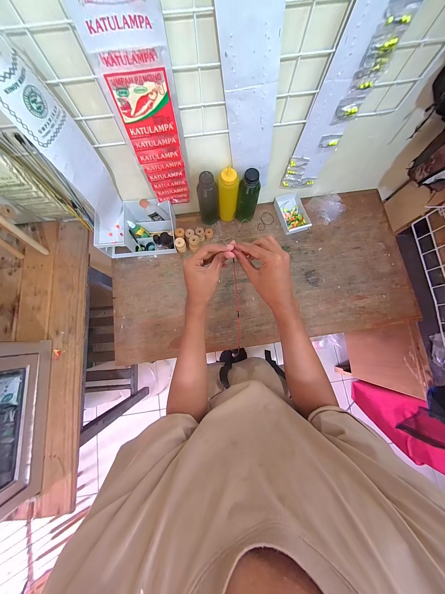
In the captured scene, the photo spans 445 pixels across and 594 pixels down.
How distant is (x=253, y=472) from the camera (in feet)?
0.77

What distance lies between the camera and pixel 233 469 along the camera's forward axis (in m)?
0.24

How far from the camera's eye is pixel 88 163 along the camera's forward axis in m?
0.43

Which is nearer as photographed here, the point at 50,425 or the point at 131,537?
the point at 131,537

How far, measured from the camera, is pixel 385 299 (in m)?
0.67

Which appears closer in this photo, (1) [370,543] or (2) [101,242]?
(1) [370,543]

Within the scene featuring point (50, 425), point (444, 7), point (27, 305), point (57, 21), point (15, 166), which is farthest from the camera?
point (27, 305)

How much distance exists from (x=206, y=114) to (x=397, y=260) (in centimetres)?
72.2

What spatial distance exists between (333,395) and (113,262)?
724 millimetres

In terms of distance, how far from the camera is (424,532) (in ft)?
0.56

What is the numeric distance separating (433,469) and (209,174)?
195.4 cm

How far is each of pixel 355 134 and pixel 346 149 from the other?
0.04 m

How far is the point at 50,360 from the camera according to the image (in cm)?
54.4

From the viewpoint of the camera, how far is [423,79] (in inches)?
16.31

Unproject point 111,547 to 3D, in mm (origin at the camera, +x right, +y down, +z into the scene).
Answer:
(-95, 212, 173)

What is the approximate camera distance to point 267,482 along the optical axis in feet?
0.73

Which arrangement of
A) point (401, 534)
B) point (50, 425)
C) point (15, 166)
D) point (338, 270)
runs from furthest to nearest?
1. point (338, 270)
2. point (50, 425)
3. point (15, 166)
4. point (401, 534)

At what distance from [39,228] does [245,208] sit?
2.126 ft

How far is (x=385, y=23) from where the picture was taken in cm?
31.2

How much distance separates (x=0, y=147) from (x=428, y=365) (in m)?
1.32

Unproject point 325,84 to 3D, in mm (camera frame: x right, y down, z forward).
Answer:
(198, -408, 391)

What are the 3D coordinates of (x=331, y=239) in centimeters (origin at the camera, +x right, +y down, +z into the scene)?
(38.4, -20.4, 71.9)
